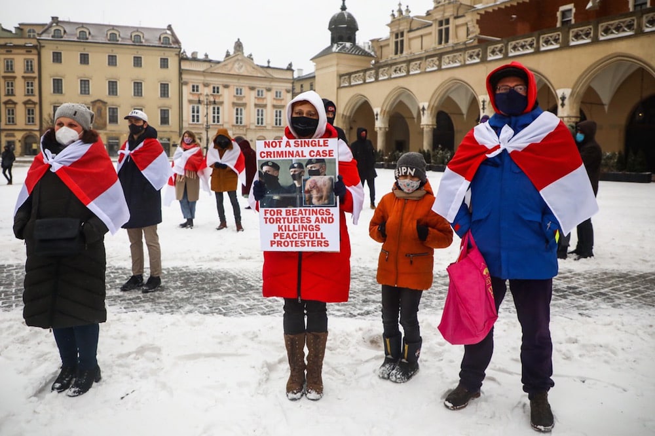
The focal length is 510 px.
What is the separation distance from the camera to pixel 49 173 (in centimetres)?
324

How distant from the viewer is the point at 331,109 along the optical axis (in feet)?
18.7

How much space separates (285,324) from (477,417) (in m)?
1.30

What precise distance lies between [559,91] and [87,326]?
22151 millimetres

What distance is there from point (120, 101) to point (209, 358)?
59.8 m

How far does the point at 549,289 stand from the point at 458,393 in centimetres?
86

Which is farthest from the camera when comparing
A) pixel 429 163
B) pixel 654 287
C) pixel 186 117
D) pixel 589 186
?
pixel 186 117

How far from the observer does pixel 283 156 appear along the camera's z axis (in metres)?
3.15

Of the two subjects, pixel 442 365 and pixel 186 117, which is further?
pixel 186 117

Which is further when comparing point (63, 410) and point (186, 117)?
point (186, 117)

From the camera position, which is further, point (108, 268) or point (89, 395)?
point (108, 268)

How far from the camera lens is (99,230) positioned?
323cm

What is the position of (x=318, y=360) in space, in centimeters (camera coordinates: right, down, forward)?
(-6, 92, 330)

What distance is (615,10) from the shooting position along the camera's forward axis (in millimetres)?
23438

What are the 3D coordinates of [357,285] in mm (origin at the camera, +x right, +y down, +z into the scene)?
(353, 804, 6031)

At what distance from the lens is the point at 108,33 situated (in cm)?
5812

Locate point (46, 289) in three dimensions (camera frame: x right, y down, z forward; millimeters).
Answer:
(-1755, 444, 3182)

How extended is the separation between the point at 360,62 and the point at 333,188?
1424 inches

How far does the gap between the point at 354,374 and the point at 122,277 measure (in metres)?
3.84

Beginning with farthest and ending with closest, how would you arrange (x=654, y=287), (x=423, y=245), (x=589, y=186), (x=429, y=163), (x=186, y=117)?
(x=186, y=117)
(x=429, y=163)
(x=654, y=287)
(x=423, y=245)
(x=589, y=186)

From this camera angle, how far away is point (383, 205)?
3.55 meters

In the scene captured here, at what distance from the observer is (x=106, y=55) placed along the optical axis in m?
57.1

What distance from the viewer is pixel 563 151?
9.26ft
